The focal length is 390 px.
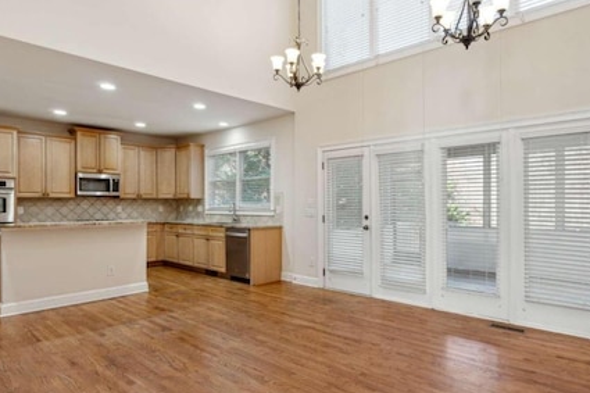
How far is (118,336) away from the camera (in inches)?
148

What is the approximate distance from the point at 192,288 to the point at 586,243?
5.00 m

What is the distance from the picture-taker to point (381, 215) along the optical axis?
515 cm

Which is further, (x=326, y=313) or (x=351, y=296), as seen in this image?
(x=351, y=296)

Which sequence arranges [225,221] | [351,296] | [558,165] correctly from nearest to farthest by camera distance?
[558,165] < [351,296] < [225,221]

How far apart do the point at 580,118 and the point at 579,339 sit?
2.05 metres

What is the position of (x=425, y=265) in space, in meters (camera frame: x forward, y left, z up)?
(4.65, -1.60, -0.85)

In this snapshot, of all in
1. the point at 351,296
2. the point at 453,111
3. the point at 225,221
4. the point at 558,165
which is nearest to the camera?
the point at 558,165

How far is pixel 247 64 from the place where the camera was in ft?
18.3

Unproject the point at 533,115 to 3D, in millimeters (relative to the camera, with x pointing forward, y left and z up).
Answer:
(3819, -2404, 807)

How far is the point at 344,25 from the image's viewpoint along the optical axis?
229 inches

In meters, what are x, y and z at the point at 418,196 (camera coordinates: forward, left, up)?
(4.74, -1.54, 0.00)

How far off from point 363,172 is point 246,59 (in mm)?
2303

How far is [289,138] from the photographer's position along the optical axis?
644 cm

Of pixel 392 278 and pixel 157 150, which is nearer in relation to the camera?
pixel 392 278

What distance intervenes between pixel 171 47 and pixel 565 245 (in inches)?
188

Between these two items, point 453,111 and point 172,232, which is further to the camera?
point 172,232

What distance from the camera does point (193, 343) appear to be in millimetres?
3527

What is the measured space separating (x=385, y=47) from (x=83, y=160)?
218 inches

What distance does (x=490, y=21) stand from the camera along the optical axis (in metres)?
3.17

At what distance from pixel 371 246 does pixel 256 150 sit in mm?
3014

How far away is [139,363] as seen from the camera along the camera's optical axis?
123 inches

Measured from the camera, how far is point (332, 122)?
577 cm
